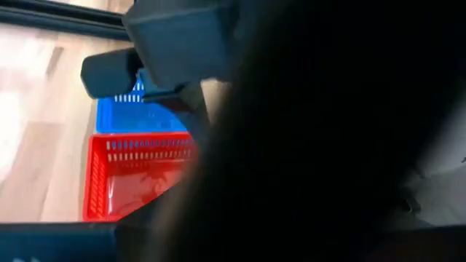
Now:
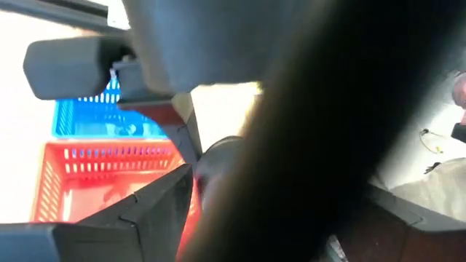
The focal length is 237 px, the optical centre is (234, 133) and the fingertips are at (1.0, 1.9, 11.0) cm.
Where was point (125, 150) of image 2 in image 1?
[154, 141]
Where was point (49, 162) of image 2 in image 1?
[96, 152]
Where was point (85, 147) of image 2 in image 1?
[122, 139]
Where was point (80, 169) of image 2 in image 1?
[119, 158]
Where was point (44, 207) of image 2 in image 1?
[94, 190]
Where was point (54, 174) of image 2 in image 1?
[100, 162]
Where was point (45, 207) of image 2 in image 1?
[95, 190]
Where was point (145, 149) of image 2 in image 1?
[171, 140]
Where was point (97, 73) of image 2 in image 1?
[128, 76]
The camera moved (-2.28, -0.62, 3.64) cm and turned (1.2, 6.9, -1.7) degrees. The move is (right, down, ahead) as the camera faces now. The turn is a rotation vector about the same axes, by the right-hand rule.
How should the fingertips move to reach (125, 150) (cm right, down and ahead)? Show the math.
Match in image 1: (154, 141)
Lens distortion: small
Without the rotation = (154, 141) rotated by (-1.2, -6.9, 1.7) degrees = (120, 144)
Disparity in y = 144 − 150 = -6 px, too small to triangulate
Depth by eye ≈ 29.3 cm
Right of the camera = (x − centre x) × depth / focal length = (125 − 234) × 29.3 / 237 = -13.5 cm
Down from the camera = (y − centre y) × depth / focal length = (150 − 133) × 29.3 / 237 = 2.1 cm
Offset = (right, down, depth) − fingertips = (-13.5, 2.1, 29.3) − (1.0, 1.9, 11.0) = (-14.5, 0.2, 18.3) cm
Between the fingers? no
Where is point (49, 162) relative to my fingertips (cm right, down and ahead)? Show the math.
Match in image 1: (96, 152)
Lens distortion: small
Without the rotation = (96, 152) rotated by (-1.2, -6.9, 1.7) degrees = (54, 154)
Disparity in y = 154 − 162 = -8 px, too small to triangulate
Depth by eye ≈ 25.8 cm
Right of the camera ≈ -20.5 cm
Down from the camera ≈ 3.2 cm
Offset = (right, down, depth) − fingertips = (-20.5, 3.2, 25.8) − (1.0, 1.9, 11.0) = (-21.5, 1.3, 14.8) cm
Between the fingers? no
